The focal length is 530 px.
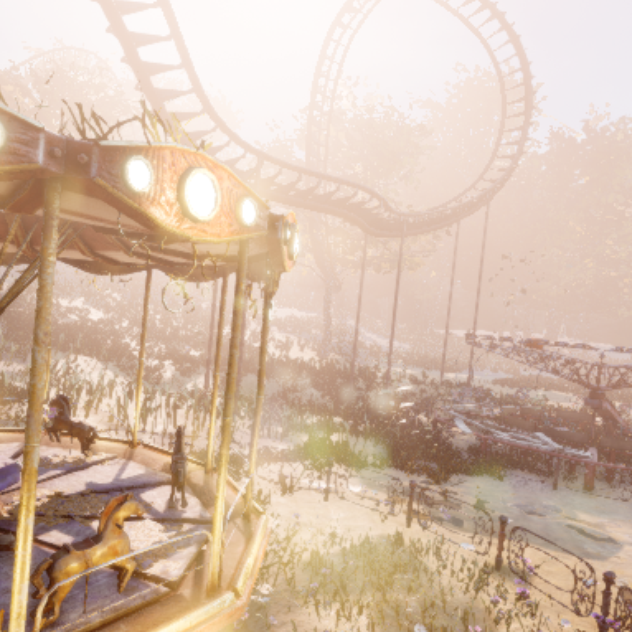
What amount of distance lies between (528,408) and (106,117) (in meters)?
30.4

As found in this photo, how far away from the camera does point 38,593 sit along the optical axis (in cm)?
400

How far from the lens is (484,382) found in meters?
40.2

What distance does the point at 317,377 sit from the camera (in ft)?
95.7

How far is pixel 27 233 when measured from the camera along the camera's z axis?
7.80 m

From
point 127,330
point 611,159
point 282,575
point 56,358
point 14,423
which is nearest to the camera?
point 282,575

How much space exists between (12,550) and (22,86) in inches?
1285

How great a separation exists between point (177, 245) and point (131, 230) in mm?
810

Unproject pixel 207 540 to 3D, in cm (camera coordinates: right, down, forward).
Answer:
(-135, 275, 624)

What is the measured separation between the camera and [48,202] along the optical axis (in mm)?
3255

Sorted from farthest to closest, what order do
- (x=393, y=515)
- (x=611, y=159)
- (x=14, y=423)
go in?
(x=611, y=159), (x=14, y=423), (x=393, y=515)

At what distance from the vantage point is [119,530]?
4.47 meters

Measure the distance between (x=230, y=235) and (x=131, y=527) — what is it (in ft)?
13.5

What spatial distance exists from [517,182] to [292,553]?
80.7 meters

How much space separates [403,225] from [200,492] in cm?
2116

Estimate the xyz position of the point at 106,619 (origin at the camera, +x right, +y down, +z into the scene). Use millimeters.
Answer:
(-1826, 2636, 4318)

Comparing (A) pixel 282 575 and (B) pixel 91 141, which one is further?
(A) pixel 282 575

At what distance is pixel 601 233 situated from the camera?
75.6 meters

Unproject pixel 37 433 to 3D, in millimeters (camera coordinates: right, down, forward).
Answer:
(-1825, 766, 3252)

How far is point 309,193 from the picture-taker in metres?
20.5

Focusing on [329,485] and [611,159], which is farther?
[611,159]

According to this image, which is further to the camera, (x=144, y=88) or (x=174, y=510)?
(x=144, y=88)

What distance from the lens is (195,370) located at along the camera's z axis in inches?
1090
